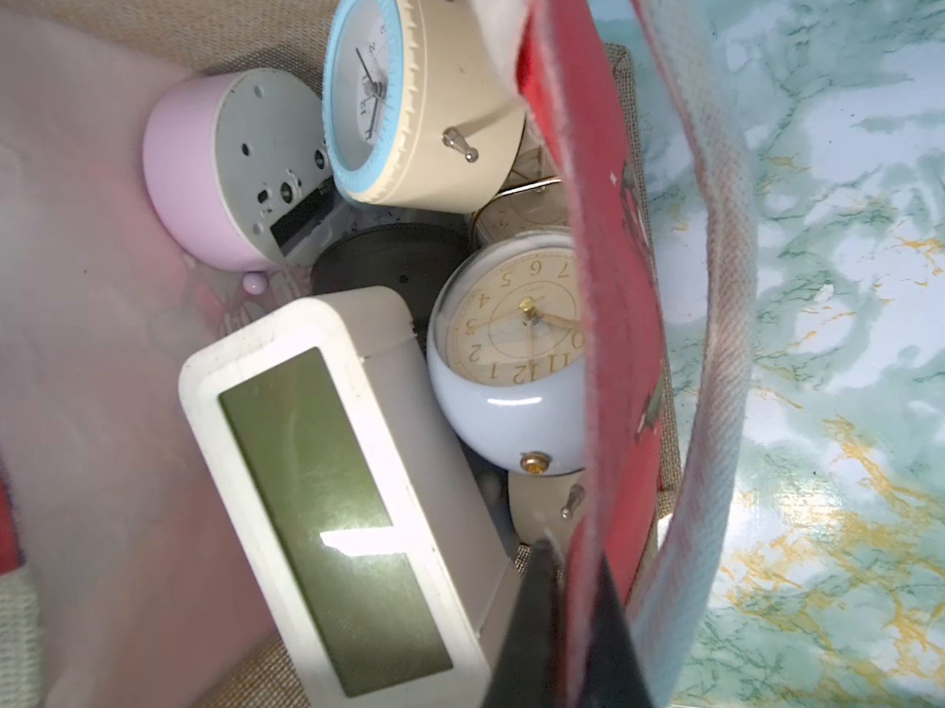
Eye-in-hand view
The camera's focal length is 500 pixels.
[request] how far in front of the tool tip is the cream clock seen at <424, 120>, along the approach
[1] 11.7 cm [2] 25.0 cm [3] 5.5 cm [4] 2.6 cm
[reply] [1] 11.7 cm
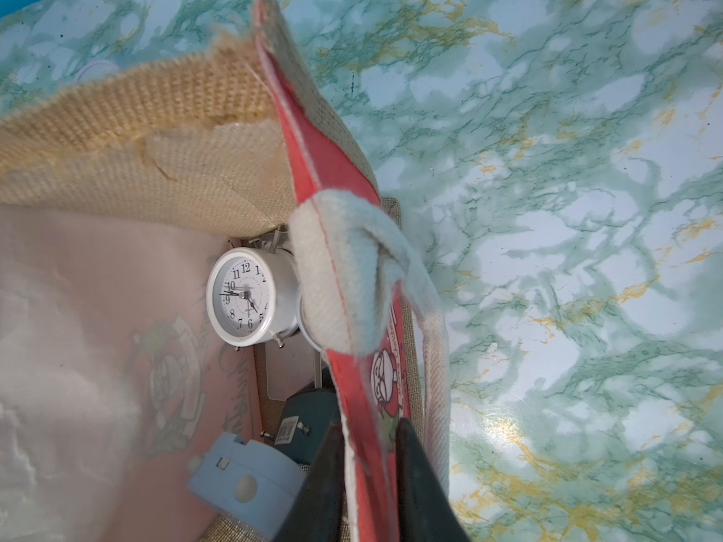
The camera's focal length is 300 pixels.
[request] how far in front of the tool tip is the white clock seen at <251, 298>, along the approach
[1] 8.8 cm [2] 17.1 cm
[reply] [2] 17.1 cm
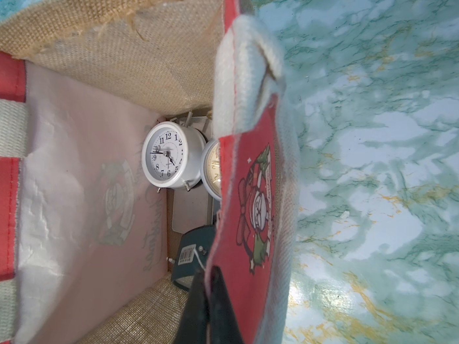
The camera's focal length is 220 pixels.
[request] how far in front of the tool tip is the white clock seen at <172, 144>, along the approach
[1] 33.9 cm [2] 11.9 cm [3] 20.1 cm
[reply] [3] 20.1 cm
